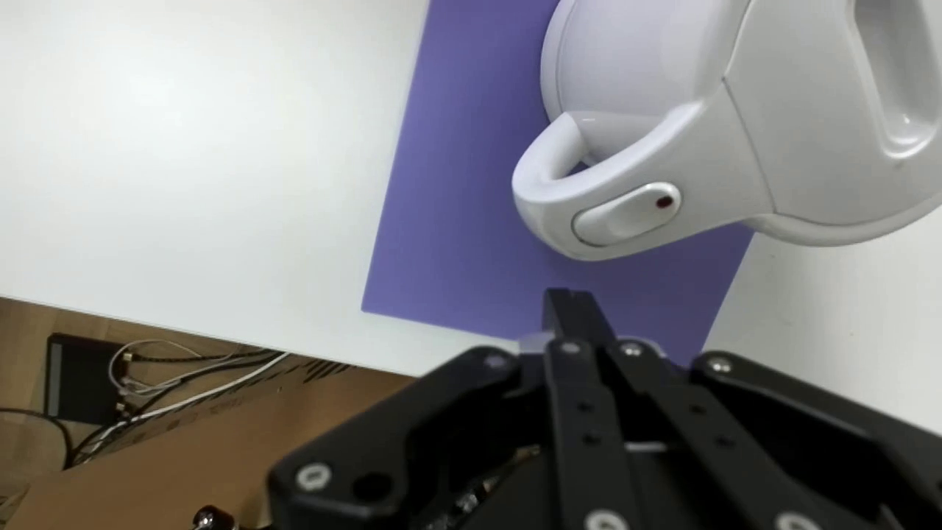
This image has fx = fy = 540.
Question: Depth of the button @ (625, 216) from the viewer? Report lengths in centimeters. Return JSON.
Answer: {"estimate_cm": 18.7}

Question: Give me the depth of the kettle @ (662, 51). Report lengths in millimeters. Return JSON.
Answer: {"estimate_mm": 191}

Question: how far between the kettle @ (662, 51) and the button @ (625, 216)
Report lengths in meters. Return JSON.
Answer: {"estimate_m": 0.060}

